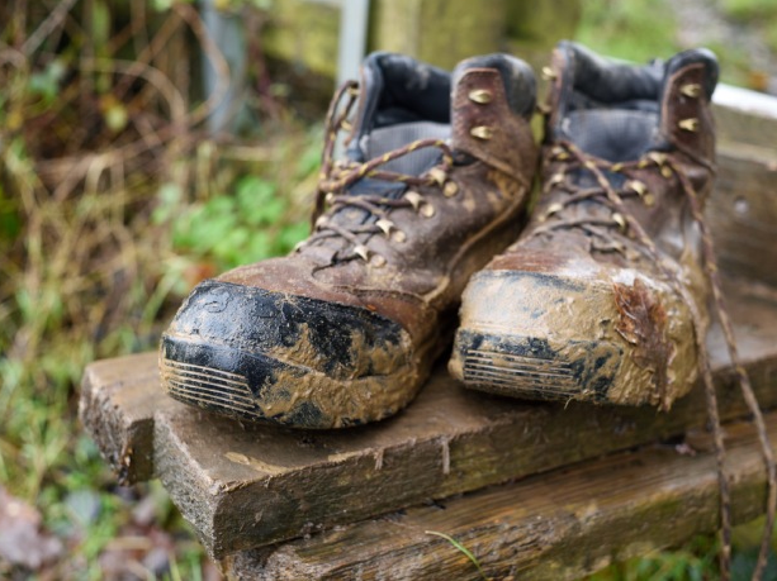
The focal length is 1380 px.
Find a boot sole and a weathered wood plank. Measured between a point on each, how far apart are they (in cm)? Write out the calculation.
Boot sole: pixel (289, 360), depth ≈ 55.8 cm
Weathered wood plank: pixel (122, 413), depth ≈ 62.6 cm
Difference across the image ≈ 8.7 cm
Depth difference = 62.6 - 55.8 = 6.8 cm
Distance = sqrt(difference across the image^2 + depth difference^2) = sqrt(8.7^2 + 6.8^2) = 11.0 cm
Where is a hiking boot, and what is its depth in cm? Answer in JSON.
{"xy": [368, 251], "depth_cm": 61.7}
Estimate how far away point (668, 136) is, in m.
0.675
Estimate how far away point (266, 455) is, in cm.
57.9
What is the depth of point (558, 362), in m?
0.571
